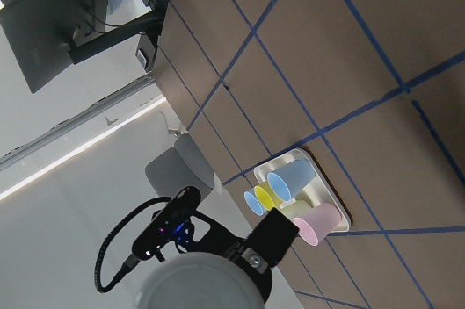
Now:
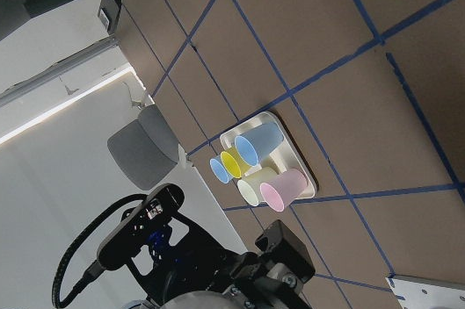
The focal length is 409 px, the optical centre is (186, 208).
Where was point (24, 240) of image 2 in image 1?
[67, 265]
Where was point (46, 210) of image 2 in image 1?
[87, 235]
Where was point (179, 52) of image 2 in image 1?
[213, 90]
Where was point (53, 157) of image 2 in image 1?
[94, 184]
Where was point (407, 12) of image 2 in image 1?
[430, 64]
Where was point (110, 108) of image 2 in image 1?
[148, 136]
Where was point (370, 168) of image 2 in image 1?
[403, 206]
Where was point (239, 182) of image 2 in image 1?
hidden
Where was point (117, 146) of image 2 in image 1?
[154, 172]
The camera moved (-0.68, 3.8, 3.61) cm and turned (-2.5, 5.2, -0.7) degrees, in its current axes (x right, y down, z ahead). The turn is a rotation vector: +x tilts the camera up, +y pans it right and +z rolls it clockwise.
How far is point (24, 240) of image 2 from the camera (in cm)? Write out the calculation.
Same point in image 1: (67, 265)
Lens distortion: small
Corrected for the turn = (67, 265) rotated by (2.5, -5.2, 0.7) degrees = (26, 247)
Disparity in y = 247 - 240 = 7 px, too small to triangulate
Depth by eye: about 241.0 cm
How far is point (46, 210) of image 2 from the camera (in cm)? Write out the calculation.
Same point in image 1: (87, 235)
Lens distortion: small
Corrected for the turn = (87, 235) rotated by (2.5, -5.2, 0.7) degrees = (47, 216)
Disparity in y = 216 - 210 = 6 px, too small to triangulate
Depth by eye: about 243.9 cm
